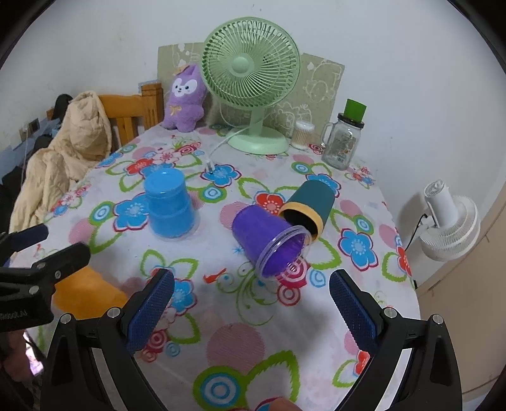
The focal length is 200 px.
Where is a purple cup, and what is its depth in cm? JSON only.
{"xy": [271, 243], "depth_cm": 18.8}
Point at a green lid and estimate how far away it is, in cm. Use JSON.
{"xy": [354, 110], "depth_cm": 36.9}
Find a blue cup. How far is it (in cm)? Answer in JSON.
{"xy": [169, 201], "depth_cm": 21.2}
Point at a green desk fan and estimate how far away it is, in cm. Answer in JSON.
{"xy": [250, 63], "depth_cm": 28.1}
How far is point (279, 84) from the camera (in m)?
0.319
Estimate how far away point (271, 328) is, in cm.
18.6
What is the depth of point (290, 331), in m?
0.184
